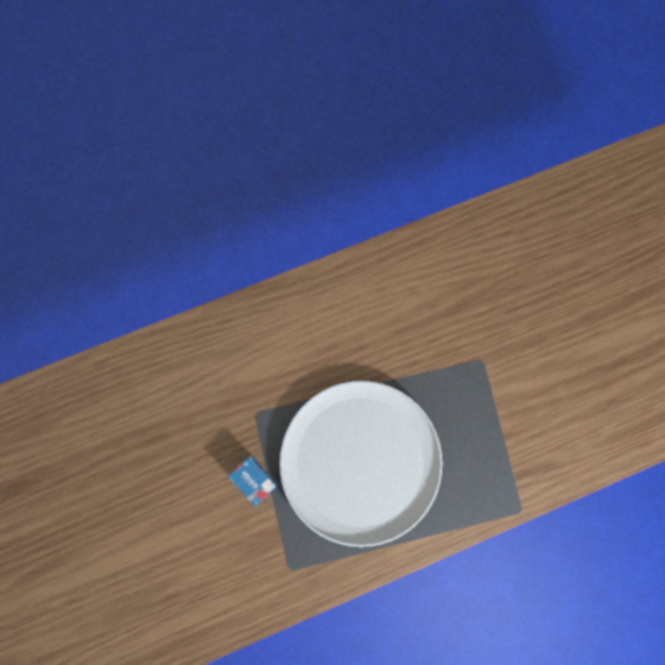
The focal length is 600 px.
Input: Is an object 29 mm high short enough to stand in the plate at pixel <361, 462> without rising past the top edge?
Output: No
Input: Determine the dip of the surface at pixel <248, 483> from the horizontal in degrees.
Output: 0
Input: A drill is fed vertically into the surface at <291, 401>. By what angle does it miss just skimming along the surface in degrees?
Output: 89
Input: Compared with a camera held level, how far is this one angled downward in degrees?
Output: 83
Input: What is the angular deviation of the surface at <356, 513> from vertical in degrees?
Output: 90
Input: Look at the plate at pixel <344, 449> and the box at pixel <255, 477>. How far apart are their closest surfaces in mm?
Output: 10
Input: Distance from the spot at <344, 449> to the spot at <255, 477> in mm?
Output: 158
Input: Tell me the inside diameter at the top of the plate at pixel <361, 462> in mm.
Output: 267
